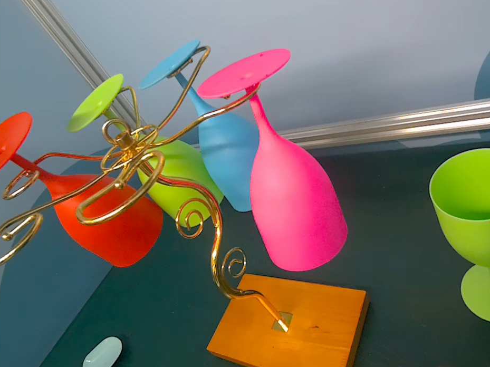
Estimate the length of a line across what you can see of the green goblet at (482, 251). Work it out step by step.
Real size ≈ 18.3 cm
Opposite edges: (481, 149), (483, 318)
Size in pixels = √((483 − 481)² + (318 − 149)²) = 169 px
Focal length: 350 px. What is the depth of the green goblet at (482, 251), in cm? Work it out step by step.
Distance from the camera = focal length × real size ÷ size in pixels = 350 × 18.3 ÷ 169 = 37.9 cm
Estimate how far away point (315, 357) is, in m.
0.43
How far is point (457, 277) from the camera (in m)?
0.44
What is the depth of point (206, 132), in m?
0.38
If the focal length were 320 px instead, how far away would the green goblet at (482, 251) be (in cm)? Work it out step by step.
Distance from the camera = focal length × real size ÷ size in pixels = 320 × 18.3 ÷ 169 = 34.7 cm
